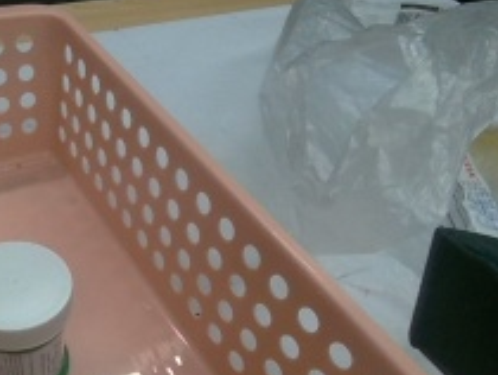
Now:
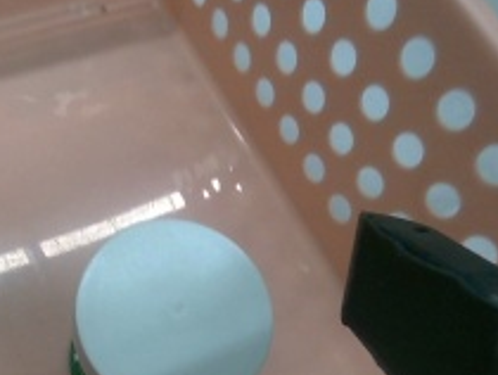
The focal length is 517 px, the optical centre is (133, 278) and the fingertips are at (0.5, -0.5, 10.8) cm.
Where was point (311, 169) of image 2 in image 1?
[141, 240]
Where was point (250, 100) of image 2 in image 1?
[106, 207]
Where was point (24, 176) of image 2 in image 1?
out of view
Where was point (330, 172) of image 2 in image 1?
[149, 237]
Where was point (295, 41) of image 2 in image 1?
[117, 164]
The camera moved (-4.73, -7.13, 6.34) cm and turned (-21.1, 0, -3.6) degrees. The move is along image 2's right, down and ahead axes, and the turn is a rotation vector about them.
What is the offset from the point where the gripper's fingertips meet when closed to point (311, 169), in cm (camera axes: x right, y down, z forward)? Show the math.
Same point in image 1: (141, 240)
Lens distortion: small
Without the rotation = (141, 240) rotated by (21.1, 0, 3.6) degrees = (151, 34)
Disparity in x = 151 - 311 = -160 px
Pixels from centre = 151 - 133 = 18 px
Depth = (focal length × move right - pixels from centre × move ahead) / disparity = (517 × (-4.73) - 18 × 6.34) / (-160) = (-2445.41 - 114.12) / (-160) = -2559.53 / (-160) = 16.0 cm
Right of the camera = (x - centre x) × depth / focal length = (311 - 133) × 16.0 / 517 = 5.5 cm
Down from the camera = (y - centre y) × depth / focal length = (169 - 278) × 16.0 / 517 = -3.4 cm
Offset = (right, down, depth) - fingertips = (5.5, -3.4, 16.0) - (0.5, -0.5, 10.8) = (5.0, -2.9, 5.2) cm
If I closed now, would that point be between the fingertips? no
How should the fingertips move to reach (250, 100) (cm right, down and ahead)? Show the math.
Same point in image 1: (106, 207)
Lens distortion: small
Without the rotation = (106, 207) rotated by (21.1, 0, 3.6) degrees = (114, -9)
Disparity in x = 114 - 250 = -136 px
Pixels from centre = 114 - 133 = -19 px
Depth = (focal length × move right - pixels from centre × move ahead) / disparity = (517 × (-4.73) - (-19) × 6.34) / (-136) = (-2445.41 - (-120.46)) / (-136) = -2324.95 / (-136) = 17.1 cm
Right of the camera = (x - centre x) × depth / focal length = (250 - 133) × 17.1 / 517 = 3.9 cm
Down from the camera = (y - centre y) × depth / focal length = (100 - 278) × 17.1 / 517 = -5.9 cm
Offset = (right, down, depth) - fingertips = (3.9, -5.9, 17.1) - (0.5, -0.5, 10.8) = (3.4, -5.4, 6.3) cm
If I closed now, would that point be between the fingertips? no
